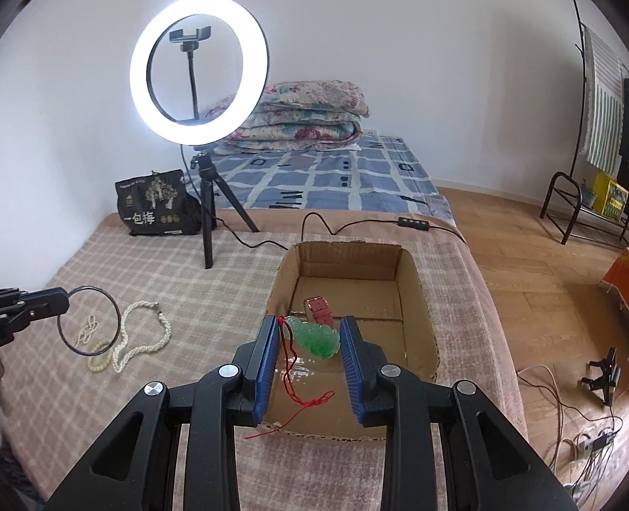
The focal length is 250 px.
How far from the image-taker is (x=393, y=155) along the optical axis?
1020 millimetres

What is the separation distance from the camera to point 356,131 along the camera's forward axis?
39.07 inches

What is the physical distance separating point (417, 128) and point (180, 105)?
4.291 ft

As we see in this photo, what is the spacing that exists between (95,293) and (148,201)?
241 millimetres

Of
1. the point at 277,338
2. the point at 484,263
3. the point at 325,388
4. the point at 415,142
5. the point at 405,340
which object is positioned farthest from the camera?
the point at 415,142

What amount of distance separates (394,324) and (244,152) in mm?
1057

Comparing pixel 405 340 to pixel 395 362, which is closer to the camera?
pixel 395 362

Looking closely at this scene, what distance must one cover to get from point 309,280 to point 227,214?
12.26 inches

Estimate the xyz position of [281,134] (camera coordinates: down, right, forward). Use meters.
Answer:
(-0.534, -0.144, 1.029)

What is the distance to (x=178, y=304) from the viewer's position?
0.35 meters

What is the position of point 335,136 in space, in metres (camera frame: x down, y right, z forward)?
(-0.517, 0.093, 1.013)

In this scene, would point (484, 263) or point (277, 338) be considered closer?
point (277, 338)

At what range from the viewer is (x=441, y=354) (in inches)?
10.58

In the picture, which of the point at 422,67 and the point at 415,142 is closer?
the point at 422,67

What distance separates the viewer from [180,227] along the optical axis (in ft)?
1.65

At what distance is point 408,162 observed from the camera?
945 mm

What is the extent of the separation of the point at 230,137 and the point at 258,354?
1.17 metres

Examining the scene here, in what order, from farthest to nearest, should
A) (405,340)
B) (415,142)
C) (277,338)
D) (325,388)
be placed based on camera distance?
1. (415,142)
2. (405,340)
3. (325,388)
4. (277,338)

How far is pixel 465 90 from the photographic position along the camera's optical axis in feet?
3.57

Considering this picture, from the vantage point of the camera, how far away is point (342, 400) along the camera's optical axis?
0.760 ft

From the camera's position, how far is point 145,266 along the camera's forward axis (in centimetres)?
43.1

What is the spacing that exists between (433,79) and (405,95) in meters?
0.22

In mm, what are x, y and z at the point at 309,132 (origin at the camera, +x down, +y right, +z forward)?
(-534, -21, 1017)
